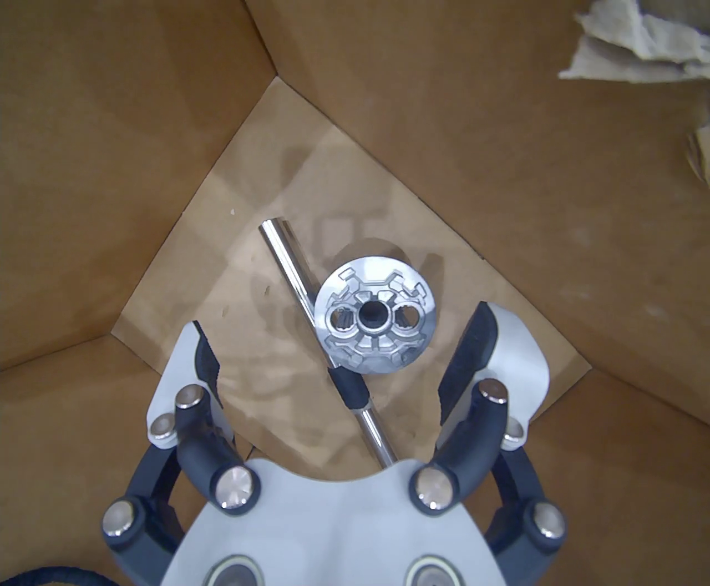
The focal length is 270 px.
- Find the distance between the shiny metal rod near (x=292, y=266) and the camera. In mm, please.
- It's about 166 millimetres away.
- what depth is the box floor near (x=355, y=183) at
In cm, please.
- I'd estimate 16.9 centimetres.
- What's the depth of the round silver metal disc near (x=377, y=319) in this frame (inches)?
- I'd say 4.7 inches.
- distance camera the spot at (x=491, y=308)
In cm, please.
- 9.6 centimetres from the camera.
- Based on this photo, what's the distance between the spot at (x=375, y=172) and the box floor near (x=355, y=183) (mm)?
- Around 14 millimetres.
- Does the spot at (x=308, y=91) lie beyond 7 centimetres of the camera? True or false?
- True
